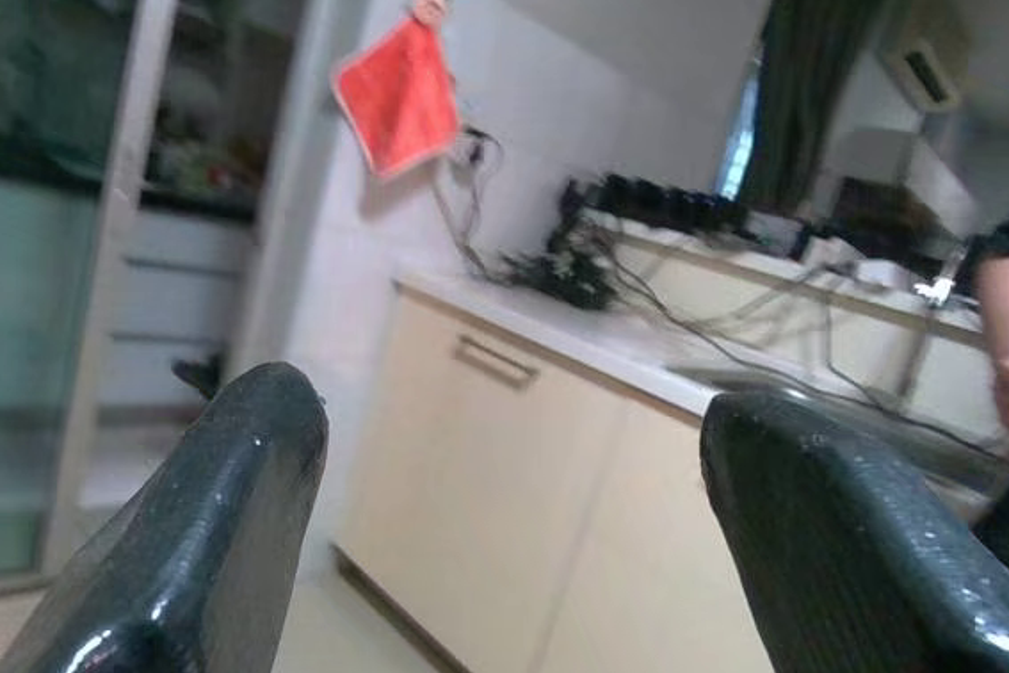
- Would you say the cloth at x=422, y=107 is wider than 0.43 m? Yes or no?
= no
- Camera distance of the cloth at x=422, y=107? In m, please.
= 1.24
